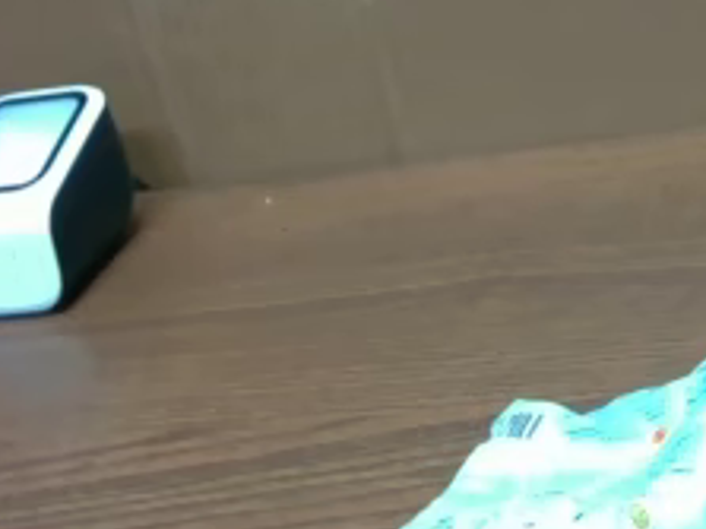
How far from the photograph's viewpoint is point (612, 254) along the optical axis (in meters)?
0.49

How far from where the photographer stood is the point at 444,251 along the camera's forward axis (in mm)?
536

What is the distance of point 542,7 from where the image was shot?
1.902 ft

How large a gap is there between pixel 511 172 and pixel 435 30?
96 millimetres

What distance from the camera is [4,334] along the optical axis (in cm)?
58.1

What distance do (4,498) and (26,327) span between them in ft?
0.48

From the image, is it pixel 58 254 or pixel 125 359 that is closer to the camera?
pixel 125 359

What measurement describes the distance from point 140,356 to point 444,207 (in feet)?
0.59

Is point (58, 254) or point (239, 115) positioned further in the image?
point (239, 115)

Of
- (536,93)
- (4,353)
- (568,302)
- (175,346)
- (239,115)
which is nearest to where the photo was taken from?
(568,302)

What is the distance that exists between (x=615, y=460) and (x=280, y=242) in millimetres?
335

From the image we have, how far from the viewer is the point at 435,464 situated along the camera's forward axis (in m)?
0.40

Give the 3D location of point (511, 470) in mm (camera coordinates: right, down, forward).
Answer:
(49, 62, 314)

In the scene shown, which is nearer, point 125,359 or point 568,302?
point 568,302

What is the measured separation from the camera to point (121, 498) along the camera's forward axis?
1.406 feet

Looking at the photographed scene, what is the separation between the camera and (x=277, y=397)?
46.2 cm

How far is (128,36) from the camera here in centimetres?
66.3

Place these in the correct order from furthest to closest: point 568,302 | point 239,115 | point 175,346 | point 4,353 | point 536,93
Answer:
point 239,115, point 536,93, point 4,353, point 175,346, point 568,302

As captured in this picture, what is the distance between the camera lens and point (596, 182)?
0.56 metres

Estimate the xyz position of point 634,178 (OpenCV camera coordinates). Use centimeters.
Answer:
(15.7, -4.7, 55.5)

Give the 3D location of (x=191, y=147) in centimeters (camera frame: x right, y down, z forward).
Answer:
(-10.3, -7.8, 69.2)

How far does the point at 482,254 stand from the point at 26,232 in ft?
0.78

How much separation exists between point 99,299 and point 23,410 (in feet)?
0.31
